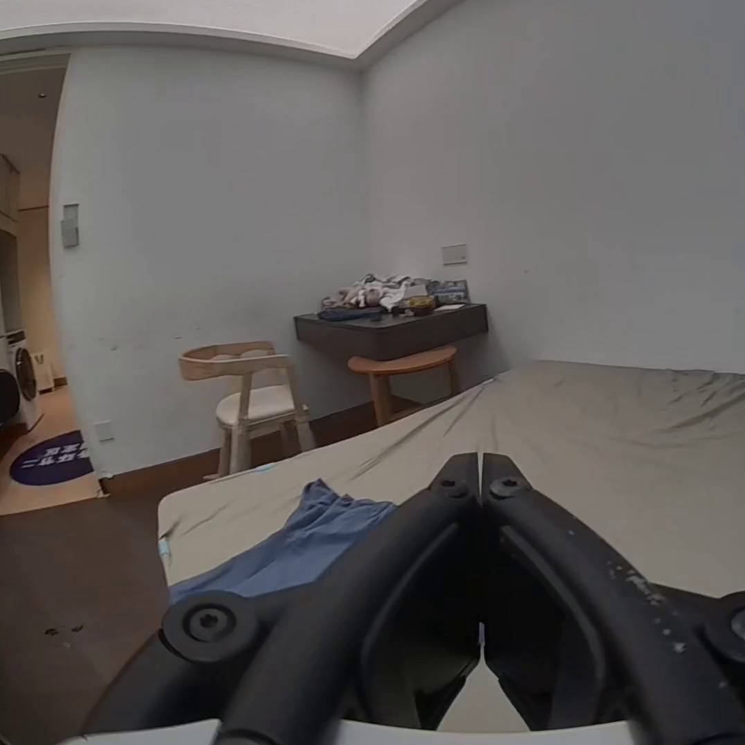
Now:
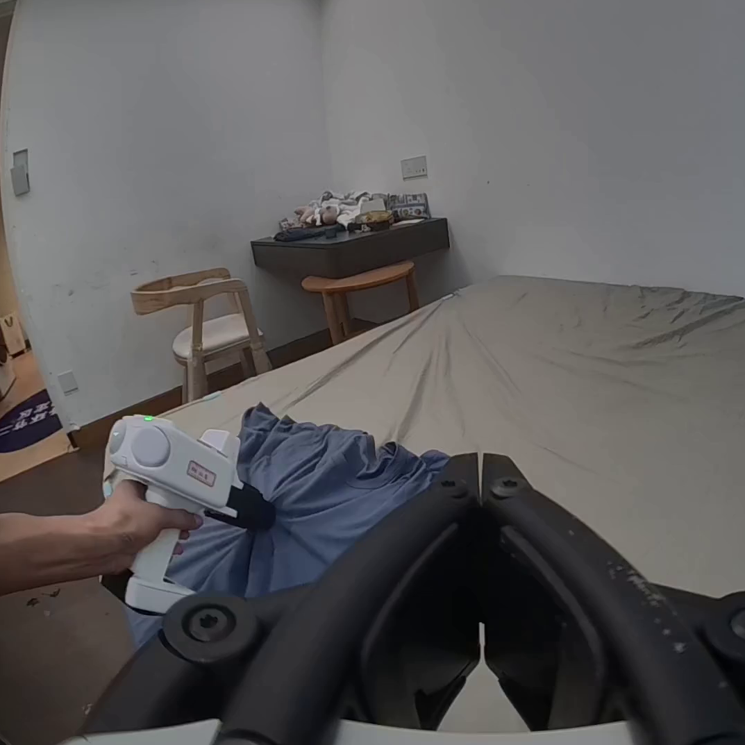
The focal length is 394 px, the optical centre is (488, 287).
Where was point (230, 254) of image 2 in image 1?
[274, 328]
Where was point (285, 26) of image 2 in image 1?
[329, 110]
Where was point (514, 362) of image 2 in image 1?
[556, 446]
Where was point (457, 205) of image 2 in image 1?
[496, 292]
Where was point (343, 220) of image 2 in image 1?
[386, 303]
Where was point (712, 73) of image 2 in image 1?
[734, 163]
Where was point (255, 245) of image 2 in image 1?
[298, 320]
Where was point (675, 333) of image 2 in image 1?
[705, 415]
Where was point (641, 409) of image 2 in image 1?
[674, 488]
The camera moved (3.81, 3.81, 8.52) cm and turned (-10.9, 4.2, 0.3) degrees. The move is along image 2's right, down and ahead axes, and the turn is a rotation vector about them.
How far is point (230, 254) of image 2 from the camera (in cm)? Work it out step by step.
In image 1: (274, 328)
Lens distortion: too large to triangulate
Estimated depth ≈ 181.8 cm
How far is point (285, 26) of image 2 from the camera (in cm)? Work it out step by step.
In image 1: (329, 110)
Lens distortion: too large to triangulate
Estimated depth ≈ 182.4 cm
